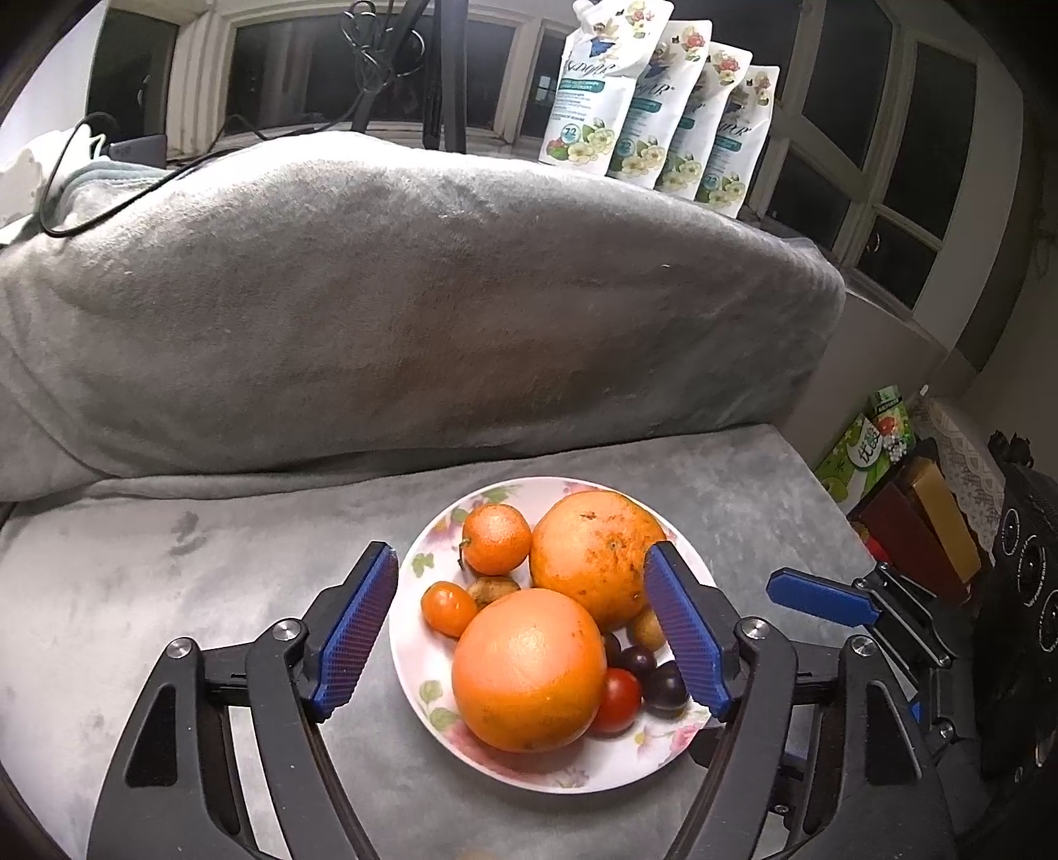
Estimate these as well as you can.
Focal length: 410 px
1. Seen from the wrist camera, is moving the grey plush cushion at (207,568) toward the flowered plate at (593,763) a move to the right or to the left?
right
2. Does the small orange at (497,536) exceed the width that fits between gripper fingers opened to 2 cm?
Yes
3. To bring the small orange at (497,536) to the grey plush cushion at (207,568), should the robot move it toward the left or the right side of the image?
left
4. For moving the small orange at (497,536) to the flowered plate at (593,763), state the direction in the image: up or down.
down
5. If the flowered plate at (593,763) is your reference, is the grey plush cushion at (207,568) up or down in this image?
up
